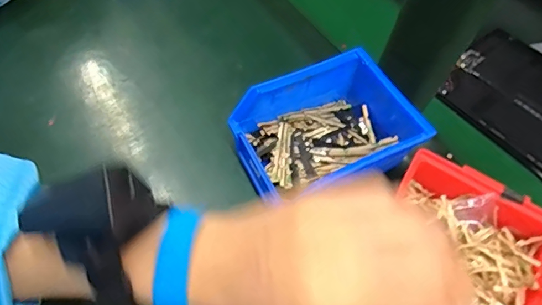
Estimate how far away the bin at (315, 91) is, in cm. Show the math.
Endpoints: (242, 168), (413, 105)
Actual span ≈ 16.5 cm
Span in the image = √((413 − 242)² + (168 − 105)²) = 182 px
Focal length ≈ 410 px
Depth = focal length × actual span / span in the image = 410 × 16.5 / 182 = 37.2 cm
